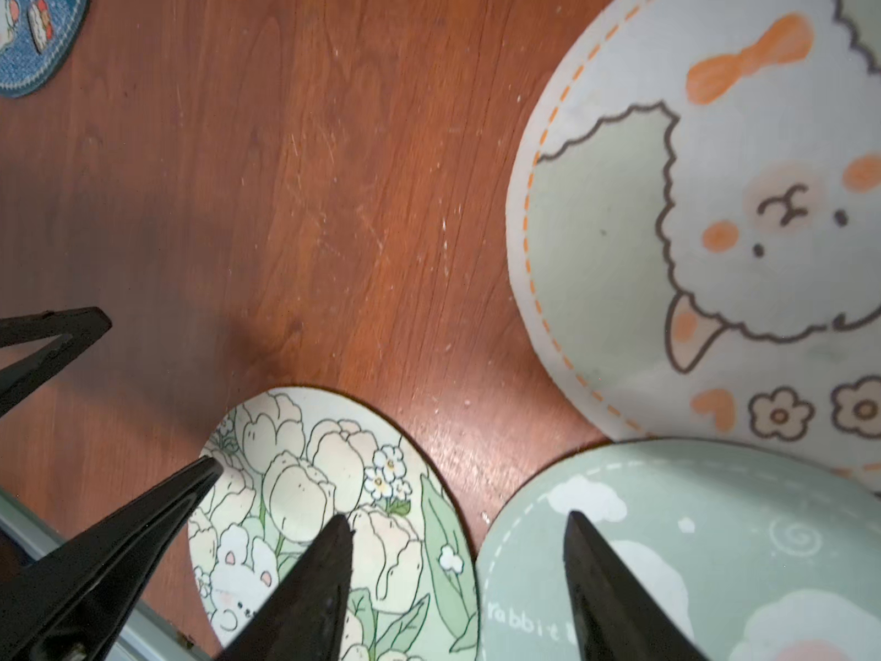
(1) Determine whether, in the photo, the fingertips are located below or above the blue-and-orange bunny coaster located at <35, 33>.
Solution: below
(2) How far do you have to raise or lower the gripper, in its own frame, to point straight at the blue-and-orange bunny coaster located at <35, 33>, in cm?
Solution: up: 13.8 cm
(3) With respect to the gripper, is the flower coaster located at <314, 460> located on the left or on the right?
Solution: left
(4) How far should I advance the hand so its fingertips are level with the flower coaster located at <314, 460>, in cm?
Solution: 7.8 cm
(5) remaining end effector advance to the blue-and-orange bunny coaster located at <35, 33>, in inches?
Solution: 8.7 in
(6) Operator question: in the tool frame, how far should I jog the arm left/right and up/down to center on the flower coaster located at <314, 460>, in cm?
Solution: left: 7.7 cm, down: 5.4 cm
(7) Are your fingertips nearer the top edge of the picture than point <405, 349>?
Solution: no
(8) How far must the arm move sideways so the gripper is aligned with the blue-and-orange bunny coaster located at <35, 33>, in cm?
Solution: left: 27.3 cm
